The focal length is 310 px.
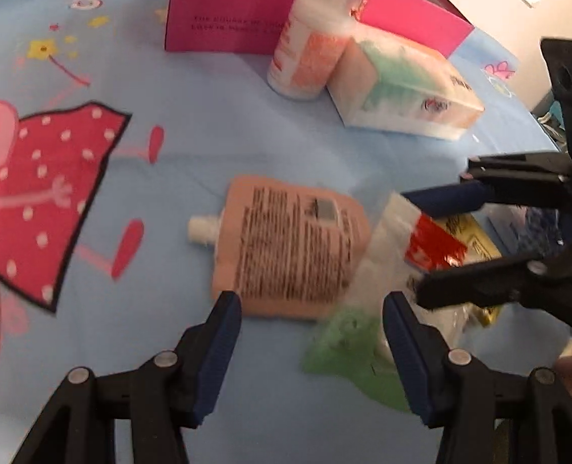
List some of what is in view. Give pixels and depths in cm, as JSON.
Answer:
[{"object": "peach pouch", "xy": [293, 252], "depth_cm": 13.8}]

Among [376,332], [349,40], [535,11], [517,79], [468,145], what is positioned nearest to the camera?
[376,332]

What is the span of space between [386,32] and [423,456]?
29.2cm

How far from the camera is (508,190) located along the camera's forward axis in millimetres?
142

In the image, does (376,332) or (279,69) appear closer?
(376,332)

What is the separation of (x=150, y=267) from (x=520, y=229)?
9.95 inches

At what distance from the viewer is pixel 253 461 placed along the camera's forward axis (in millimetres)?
101

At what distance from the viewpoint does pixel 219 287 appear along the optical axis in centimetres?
12.9

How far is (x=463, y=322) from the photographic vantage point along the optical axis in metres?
0.139

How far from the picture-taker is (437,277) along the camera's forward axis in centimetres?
10.4

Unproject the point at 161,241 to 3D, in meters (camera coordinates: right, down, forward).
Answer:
(-0.057, 0.005, 0.135)

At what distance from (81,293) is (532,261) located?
0.183m

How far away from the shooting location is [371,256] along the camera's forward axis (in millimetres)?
135

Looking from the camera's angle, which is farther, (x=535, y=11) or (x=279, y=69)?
(x=535, y=11)

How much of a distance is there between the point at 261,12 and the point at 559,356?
365 millimetres

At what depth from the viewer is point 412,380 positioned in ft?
0.253

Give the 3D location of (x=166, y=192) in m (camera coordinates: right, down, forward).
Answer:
(-0.060, -0.019, 0.146)

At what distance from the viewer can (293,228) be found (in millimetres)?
143
